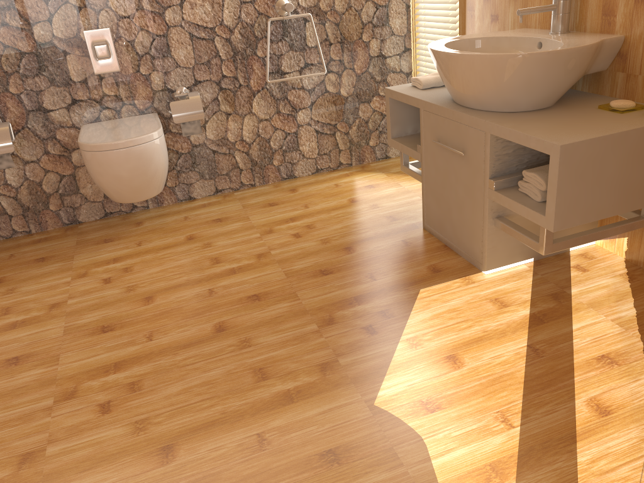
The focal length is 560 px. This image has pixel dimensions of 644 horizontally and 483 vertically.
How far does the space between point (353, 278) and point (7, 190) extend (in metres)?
1.83

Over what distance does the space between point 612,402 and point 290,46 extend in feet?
7.48

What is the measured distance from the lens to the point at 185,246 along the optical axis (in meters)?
2.56

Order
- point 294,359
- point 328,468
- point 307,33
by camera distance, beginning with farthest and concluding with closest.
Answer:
point 307,33
point 294,359
point 328,468

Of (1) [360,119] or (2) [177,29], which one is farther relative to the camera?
(1) [360,119]

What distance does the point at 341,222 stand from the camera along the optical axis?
262cm

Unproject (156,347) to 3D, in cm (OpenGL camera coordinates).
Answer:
(-55, -35, -186)

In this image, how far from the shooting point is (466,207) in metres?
2.08

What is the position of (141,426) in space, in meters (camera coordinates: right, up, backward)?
(-0.49, -0.50, -1.53)

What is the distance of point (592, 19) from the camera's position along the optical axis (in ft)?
6.40

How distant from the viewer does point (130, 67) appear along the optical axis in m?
2.73

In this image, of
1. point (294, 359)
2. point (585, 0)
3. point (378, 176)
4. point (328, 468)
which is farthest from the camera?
point (378, 176)

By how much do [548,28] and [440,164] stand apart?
0.67 m

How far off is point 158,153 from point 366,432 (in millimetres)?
1625

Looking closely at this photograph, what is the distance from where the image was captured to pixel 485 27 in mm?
2528

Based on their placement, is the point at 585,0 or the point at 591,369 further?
the point at 585,0

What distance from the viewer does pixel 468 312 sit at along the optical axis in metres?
1.85

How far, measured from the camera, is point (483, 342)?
5.59 ft

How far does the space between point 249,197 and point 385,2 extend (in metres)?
1.29

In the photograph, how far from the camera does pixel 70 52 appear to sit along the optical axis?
2619 millimetres

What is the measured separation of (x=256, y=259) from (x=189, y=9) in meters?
1.31

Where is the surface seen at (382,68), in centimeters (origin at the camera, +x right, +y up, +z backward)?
(34, 98, -315)

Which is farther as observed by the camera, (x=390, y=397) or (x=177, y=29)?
(x=177, y=29)
